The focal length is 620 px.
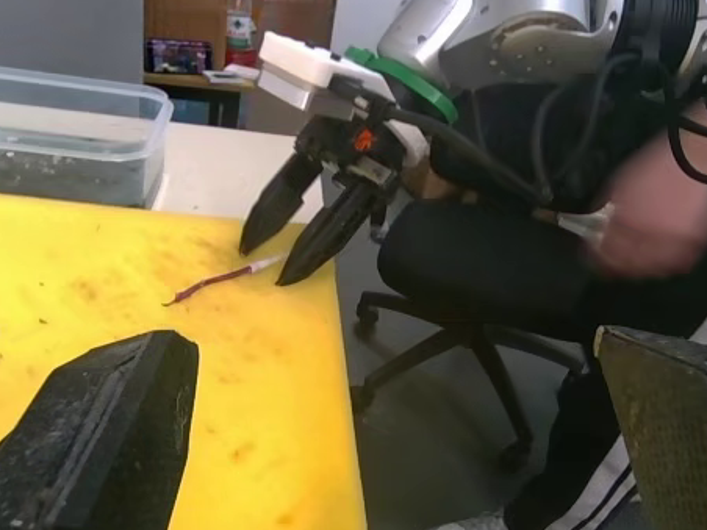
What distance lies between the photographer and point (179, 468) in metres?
0.085

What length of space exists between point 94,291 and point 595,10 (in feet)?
0.976

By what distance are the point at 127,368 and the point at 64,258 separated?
30.0 cm

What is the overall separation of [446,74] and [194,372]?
28.3cm

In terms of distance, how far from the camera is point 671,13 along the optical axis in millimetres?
318

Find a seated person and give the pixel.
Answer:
(621, 236)

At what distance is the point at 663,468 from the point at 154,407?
0.066 m

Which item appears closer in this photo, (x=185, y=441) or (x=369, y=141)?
(x=185, y=441)

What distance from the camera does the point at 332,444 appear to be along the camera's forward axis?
258mm

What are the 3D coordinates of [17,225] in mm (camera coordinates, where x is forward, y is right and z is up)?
(364, -203, 23)

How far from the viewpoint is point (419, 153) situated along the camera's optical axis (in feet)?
1.159

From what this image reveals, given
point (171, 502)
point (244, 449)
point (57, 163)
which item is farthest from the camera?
point (57, 163)

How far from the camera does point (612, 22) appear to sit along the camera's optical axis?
0.317 metres

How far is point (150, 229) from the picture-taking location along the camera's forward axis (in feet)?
1.266

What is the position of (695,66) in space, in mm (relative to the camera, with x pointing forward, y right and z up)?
(328, 179, 104)

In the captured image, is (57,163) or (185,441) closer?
(185,441)

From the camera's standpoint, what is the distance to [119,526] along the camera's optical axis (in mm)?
61

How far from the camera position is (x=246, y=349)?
30.2 cm
